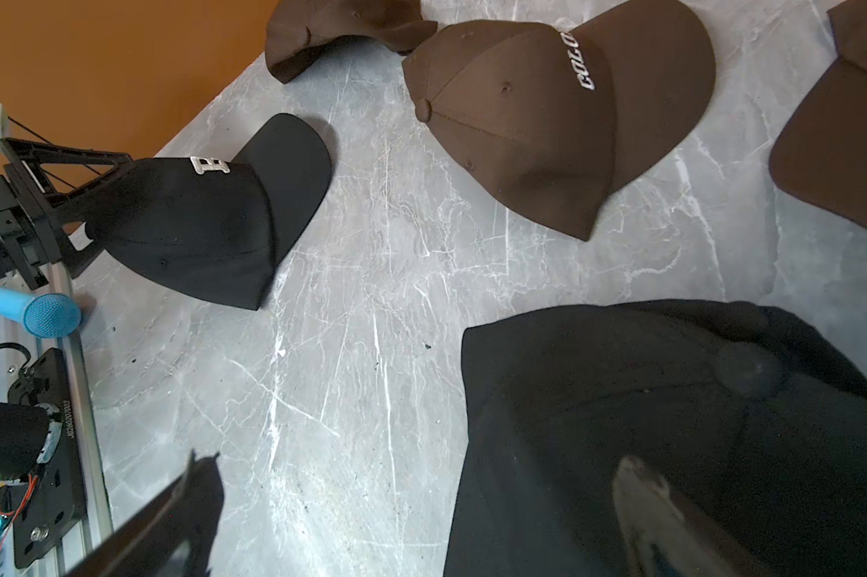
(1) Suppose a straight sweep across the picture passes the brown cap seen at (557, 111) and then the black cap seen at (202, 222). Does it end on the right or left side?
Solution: left
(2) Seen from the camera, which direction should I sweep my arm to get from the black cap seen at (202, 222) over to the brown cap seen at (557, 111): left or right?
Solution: right
